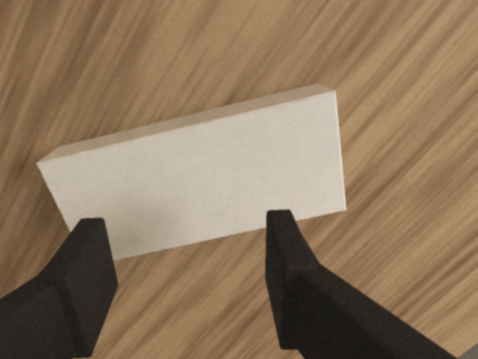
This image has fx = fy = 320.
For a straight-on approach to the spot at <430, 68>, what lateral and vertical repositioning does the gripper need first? 9.0 cm right; 4.4 cm up.
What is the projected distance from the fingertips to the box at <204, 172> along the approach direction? 3.1 cm.
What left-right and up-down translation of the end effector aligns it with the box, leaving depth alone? 0.4 cm right; 1.1 cm up.
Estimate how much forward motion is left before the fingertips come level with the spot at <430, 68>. 5.3 cm.
